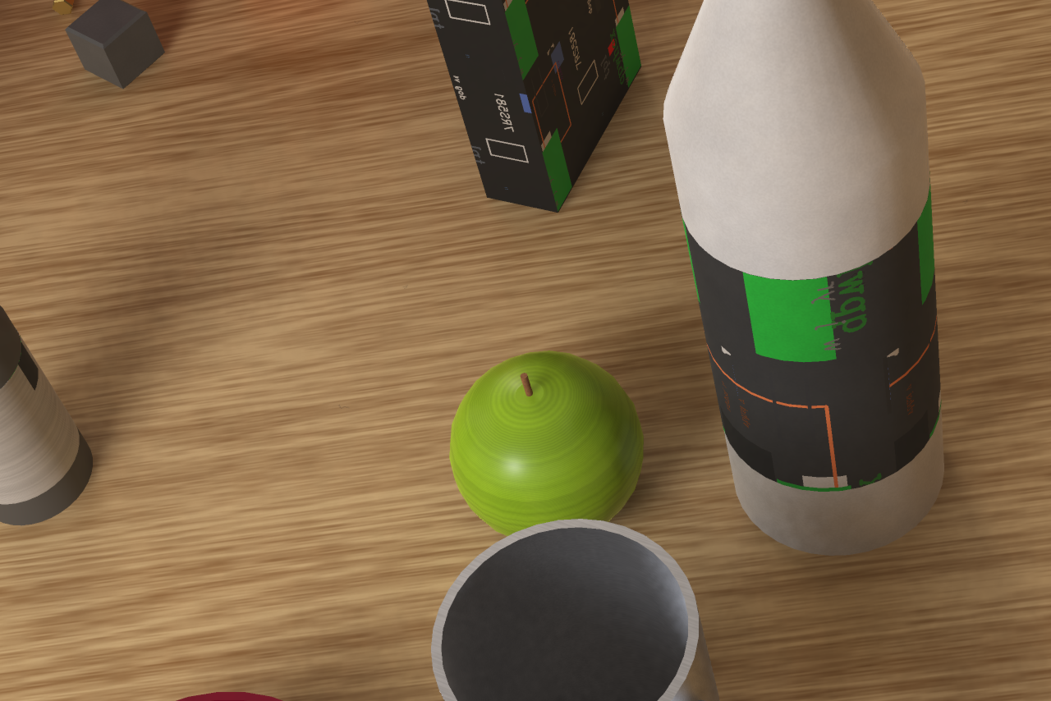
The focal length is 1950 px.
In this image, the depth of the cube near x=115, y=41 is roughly 902mm.
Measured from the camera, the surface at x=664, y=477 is 721mm away.
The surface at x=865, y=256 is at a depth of 568mm.
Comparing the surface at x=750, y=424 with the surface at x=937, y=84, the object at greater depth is the surface at x=937, y=84.
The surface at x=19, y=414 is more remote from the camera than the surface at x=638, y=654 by 96mm.
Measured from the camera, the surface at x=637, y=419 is 691mm away.
